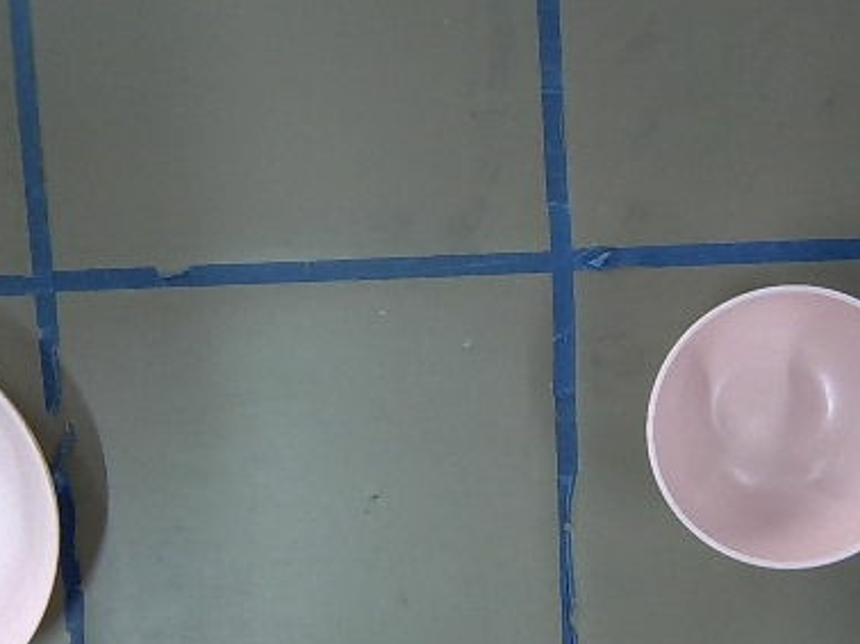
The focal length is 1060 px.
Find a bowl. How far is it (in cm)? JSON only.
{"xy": [792, 408], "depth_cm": 48.4}
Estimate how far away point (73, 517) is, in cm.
50.6
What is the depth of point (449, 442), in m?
0.496
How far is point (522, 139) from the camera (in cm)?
47.7
